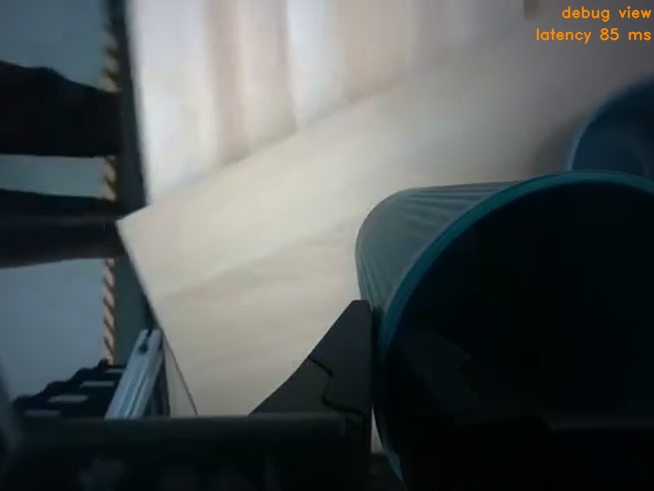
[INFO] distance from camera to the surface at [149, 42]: 38.3 cm
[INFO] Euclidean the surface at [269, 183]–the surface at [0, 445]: 37.9 cm
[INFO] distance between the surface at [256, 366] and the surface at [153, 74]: 26.1 cm
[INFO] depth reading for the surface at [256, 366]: 33.5 cm
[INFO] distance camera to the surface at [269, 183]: 32.1 cm
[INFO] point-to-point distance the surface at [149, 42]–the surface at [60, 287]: 122.5 cm
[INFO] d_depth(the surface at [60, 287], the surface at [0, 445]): 93.6 cm
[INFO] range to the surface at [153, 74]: 38.4 cm
